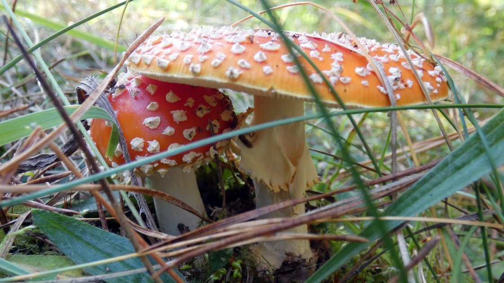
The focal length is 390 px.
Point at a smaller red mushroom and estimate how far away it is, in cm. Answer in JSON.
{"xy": [165, 131], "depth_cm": 16.6}
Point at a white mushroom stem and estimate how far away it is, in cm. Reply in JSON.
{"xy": [279, 170], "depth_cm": 18.2}
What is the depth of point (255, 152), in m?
0.18
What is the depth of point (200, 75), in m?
0.13
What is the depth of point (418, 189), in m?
0.13
